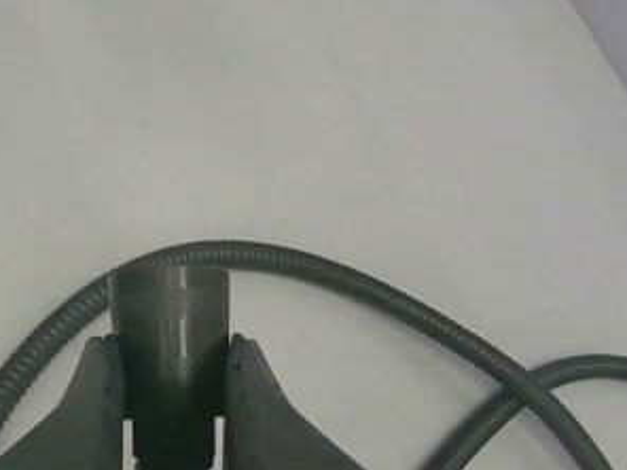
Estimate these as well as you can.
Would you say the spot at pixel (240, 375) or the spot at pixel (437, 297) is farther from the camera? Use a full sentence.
Given the spot at pixel (240, 375) and the spot at pixel (437, 297), the farther one from the lens is the spot at pixel (437, 297).
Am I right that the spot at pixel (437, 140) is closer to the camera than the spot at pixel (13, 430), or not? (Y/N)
N
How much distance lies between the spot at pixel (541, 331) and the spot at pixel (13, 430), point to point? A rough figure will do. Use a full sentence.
The direct distance between the spot at pixel (541, 331) and the spot at pixel (13, 430) works out to 30 centimetres.
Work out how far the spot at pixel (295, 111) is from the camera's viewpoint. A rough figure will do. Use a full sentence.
From the viewpoint of this photo, the spot at pixel (295, 111) is 45 centimetres away.
